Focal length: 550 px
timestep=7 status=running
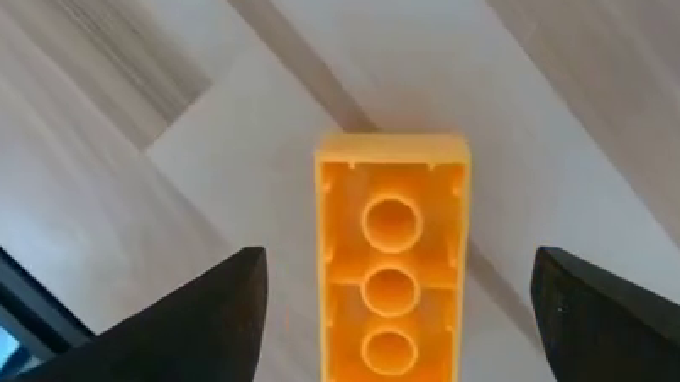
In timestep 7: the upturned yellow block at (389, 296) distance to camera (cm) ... 11.6
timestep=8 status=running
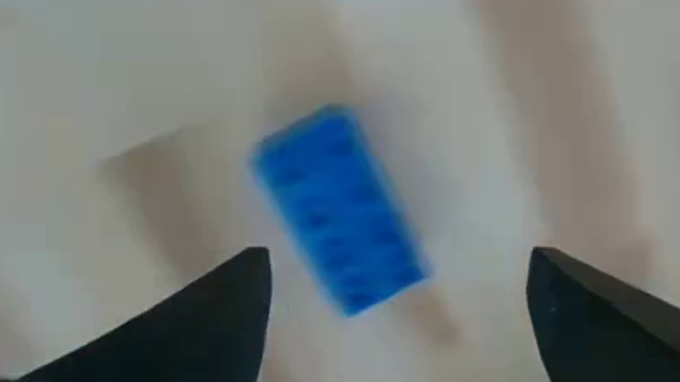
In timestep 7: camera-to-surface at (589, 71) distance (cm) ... 12.0
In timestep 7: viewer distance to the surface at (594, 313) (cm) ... 8.2
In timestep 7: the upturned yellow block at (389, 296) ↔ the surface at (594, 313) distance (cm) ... 4.4
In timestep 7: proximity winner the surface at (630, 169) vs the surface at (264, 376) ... surface at (630, 169)
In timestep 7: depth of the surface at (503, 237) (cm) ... 13.6
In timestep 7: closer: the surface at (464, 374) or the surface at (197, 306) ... surface at (197, 306)
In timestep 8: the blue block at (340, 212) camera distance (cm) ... 17.0
